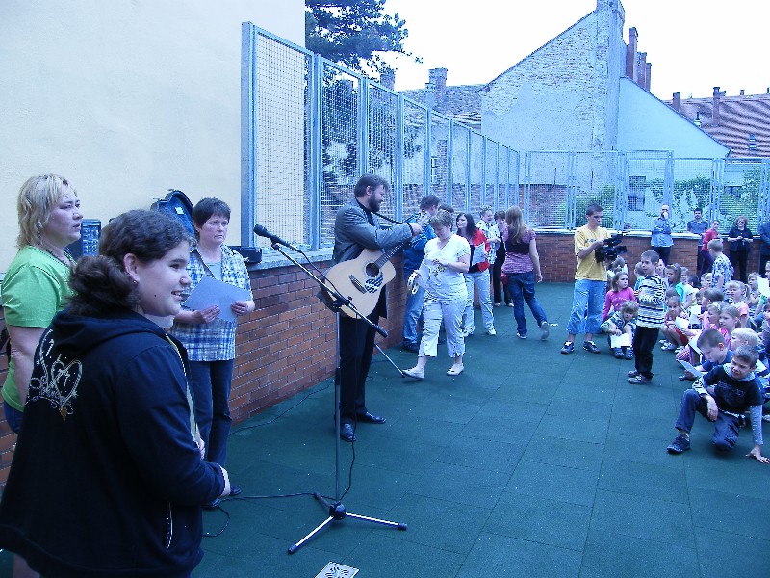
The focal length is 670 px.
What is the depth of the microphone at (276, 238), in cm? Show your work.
Edges: (253, 227), (300, 252)
Physical span across the line of sight ≈ 30.3 cm
Span in the image = sqrt((300 - 253)^2 + (252 - 227)^2) = 53 px
Distance from the camera = focal length * physical span / span in the image = 670 * 30.3 / 53 = 383.0 cm
